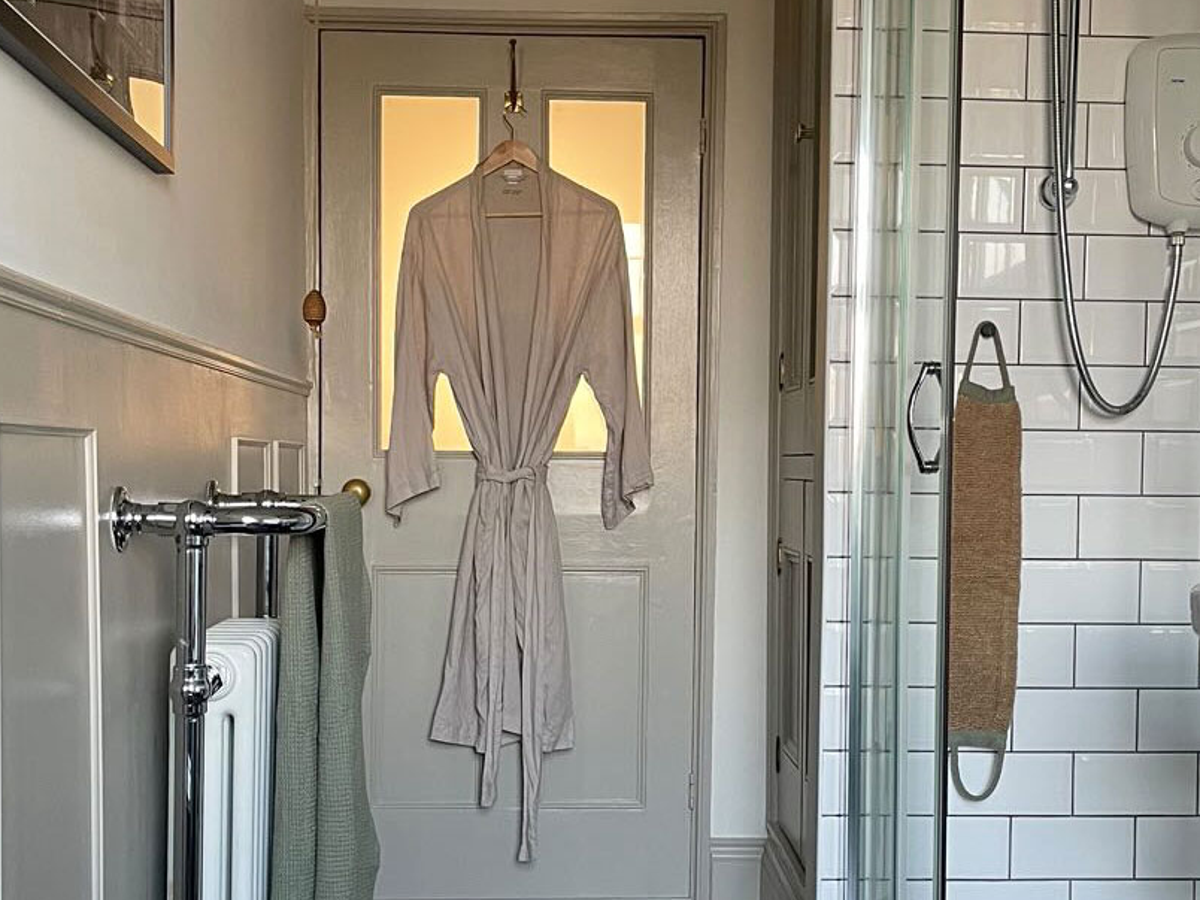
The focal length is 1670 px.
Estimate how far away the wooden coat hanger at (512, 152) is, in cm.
391.6
